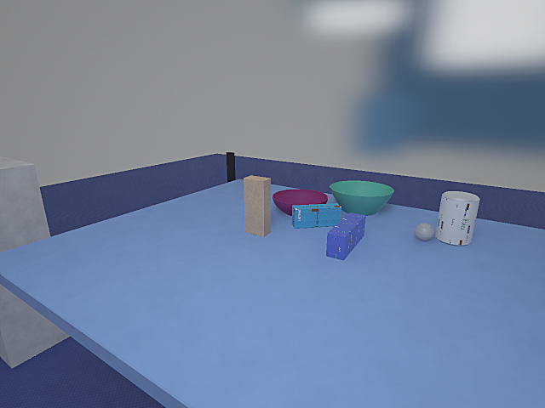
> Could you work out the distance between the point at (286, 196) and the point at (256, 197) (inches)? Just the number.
10.1
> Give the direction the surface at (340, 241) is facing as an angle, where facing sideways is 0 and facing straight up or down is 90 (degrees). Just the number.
0
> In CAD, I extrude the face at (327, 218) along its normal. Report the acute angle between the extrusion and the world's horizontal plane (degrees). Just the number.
0
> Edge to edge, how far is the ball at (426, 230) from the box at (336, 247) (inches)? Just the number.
4.4
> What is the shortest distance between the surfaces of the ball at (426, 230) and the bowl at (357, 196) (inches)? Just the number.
5.3
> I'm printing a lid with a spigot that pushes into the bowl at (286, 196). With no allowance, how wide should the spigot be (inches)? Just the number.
6.0
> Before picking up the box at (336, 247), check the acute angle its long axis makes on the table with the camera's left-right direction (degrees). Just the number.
59
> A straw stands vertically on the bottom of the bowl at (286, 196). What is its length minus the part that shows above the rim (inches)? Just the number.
1.7
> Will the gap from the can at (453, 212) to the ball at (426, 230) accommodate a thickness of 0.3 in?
Yes.
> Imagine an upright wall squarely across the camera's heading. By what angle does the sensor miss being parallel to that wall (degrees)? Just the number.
18
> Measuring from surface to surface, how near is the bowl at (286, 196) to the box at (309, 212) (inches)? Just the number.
0.6
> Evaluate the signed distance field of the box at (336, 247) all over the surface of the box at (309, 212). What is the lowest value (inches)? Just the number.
1.8
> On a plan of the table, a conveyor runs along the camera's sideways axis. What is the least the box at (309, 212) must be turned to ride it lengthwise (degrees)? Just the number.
9
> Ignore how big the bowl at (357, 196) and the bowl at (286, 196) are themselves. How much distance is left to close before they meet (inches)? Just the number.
0.7
